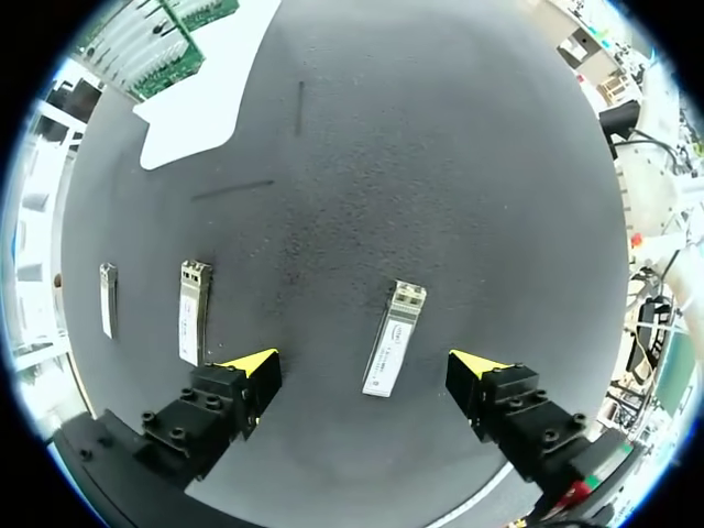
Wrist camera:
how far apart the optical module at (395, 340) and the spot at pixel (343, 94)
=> 0.135 m
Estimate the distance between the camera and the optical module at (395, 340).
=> 0.102 m
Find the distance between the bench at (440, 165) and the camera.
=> 0.109 m
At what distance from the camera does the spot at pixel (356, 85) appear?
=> 0.105 m
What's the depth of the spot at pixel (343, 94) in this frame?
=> 0.105 m
